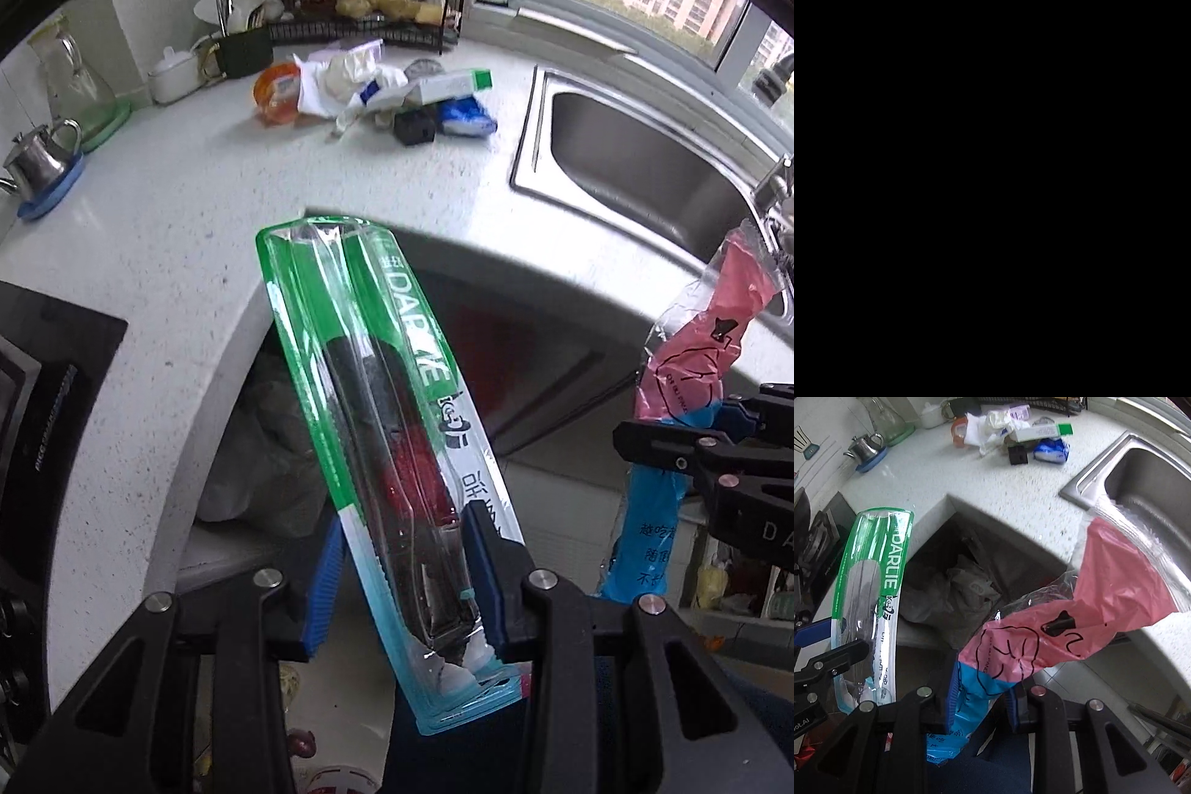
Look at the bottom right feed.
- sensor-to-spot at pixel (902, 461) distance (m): 0.367
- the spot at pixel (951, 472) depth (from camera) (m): 0.279
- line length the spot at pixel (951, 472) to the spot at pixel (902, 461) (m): 0.227
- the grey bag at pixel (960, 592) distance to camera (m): 0.758
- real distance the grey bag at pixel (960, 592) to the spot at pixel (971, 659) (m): 0.680
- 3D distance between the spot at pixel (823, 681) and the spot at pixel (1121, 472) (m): 0.469
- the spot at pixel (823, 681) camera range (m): 0.069
